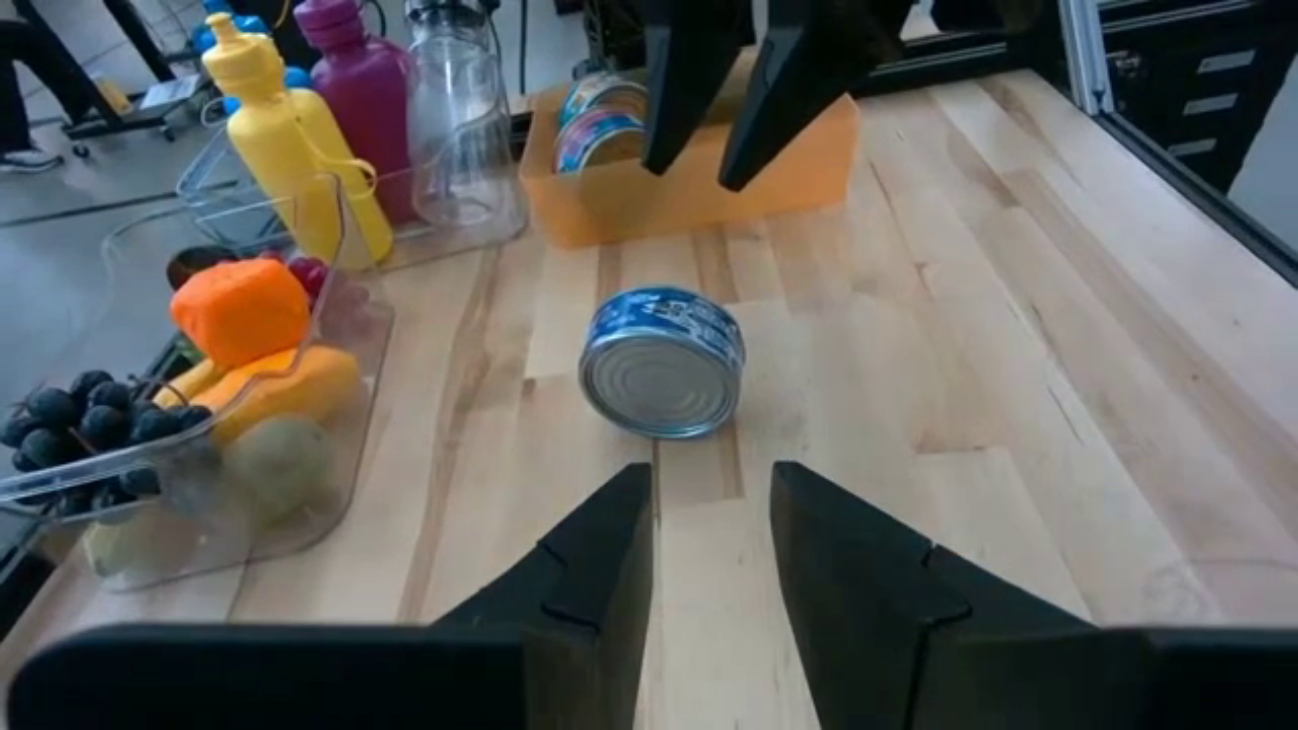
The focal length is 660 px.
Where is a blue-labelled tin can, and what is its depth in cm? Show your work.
Location: (664, 363)
Opposite edges: (579, 362), (745, 362)
Size in the image = 745 - 579 = 166 px
Actual size ≈ 8.2 cm
Distance from the camera = focal length · actual size / size in the image = 660 · 8.2 / 166 = 32.6 cm
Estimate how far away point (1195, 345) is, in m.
0.346
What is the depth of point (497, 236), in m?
0.553
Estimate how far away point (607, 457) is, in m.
0.366
